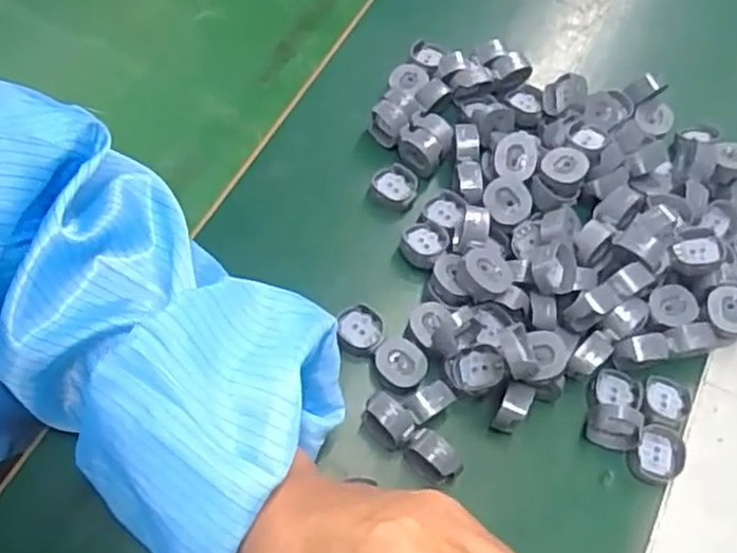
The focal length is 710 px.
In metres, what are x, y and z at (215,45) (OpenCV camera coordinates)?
(-0.313, -0.470, 1.434)

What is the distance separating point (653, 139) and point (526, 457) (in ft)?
0.741

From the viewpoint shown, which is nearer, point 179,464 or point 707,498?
point 179,464

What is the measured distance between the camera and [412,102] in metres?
0.461

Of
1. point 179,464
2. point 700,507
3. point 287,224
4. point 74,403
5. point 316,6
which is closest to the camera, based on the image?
point 179,464

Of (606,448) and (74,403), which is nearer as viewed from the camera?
(74,403)

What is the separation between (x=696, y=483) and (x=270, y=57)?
1.223 meters

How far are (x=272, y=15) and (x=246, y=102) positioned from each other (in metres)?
0.226

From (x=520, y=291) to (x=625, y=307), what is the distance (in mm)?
56

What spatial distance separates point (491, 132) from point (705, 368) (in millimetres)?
187

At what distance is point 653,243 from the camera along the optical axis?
405 millimetres

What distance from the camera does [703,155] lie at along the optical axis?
0.462 metres

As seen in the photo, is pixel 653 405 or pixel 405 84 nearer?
pixel 653 405

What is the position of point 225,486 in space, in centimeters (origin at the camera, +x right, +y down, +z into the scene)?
(-5.5, 8.1, 27.3)

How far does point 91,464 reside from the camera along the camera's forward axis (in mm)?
307

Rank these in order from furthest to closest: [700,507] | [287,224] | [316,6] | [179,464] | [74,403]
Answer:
[316,6] > [287,224] > [700,507] > [74,403] > [179,464]

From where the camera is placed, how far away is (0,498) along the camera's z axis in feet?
1.175

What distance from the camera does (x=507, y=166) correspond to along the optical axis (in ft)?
1.418

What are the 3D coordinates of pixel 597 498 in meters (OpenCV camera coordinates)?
(0.120, 0.116, 0.385)

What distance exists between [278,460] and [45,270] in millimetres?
143

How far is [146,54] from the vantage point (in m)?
1.451

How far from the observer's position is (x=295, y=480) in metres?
0.291

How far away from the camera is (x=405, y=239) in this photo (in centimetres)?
42.5
